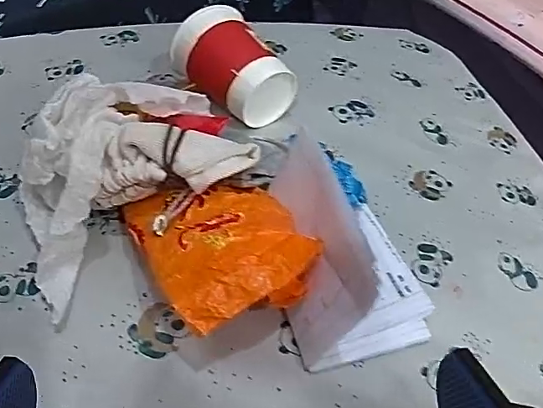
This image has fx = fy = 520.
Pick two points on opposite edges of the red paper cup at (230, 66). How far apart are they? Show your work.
Real size ≈ 10.5 cm
Edge pixels: (186, 19), (280, 118)
Apparent size = √((280 − 186)² + (118 − 19)²) = 137 px
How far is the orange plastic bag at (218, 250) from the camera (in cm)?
26.0
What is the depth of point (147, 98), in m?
0.302
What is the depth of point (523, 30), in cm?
51.0
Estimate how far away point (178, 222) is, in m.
0.274
